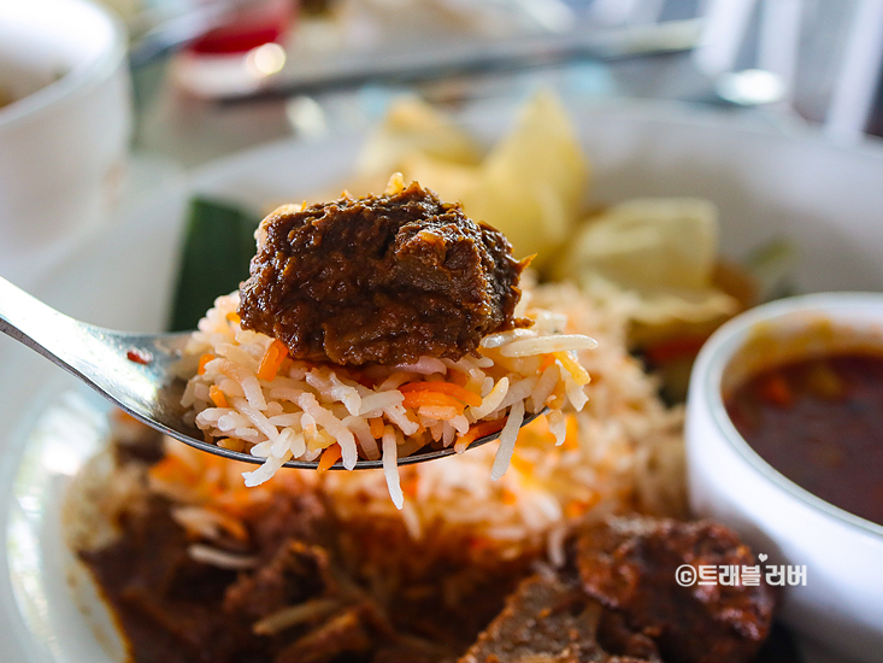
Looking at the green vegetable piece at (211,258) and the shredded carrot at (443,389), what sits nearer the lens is the shredded carrot.
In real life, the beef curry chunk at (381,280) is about 40 millimetres long.
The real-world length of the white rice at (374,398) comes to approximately 58 millimetres.
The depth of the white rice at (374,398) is 145 millimetres.
